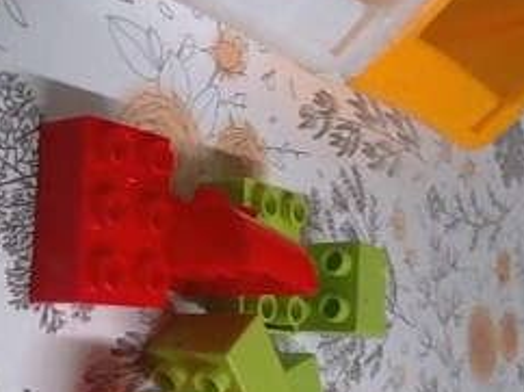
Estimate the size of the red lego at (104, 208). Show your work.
True span ≈ 4.6 cm
Opposite edges: (99, 301), (109, 122)
Span in pixels = sqrt((109 - 99)^2 + (301 - 122)^2) = 179 px
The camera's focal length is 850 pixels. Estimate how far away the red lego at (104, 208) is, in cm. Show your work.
Depth = focal length * true span / span in pixels = 850 * 4.6 / 179 = 21.8 cm
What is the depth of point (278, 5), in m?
0.254
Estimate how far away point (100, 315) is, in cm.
23.7
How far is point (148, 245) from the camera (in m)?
0.226
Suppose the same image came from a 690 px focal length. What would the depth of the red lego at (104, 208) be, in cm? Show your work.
Depth = focal length * true span / span in pixels = 690 * 4.6 / 179 = 17.7 cm
